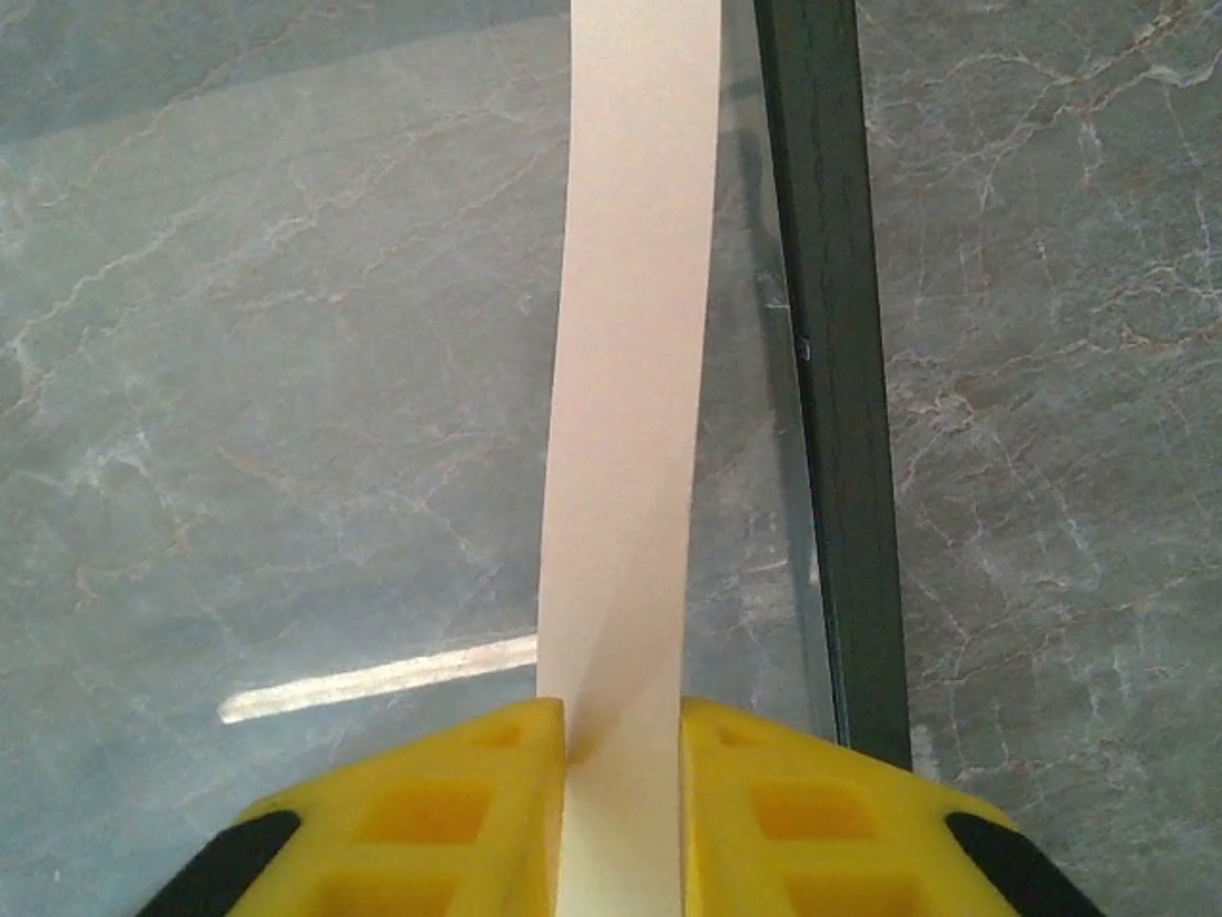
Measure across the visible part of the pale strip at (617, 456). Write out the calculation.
True span ≈ 2.1 cm
Edges: (548, 454), (691, 460)
Span in the image = √((691 - 548)² + (460 - 454)²) = 143 px
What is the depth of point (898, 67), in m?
0.146
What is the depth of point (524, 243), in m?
0.159
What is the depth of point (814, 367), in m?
0.151
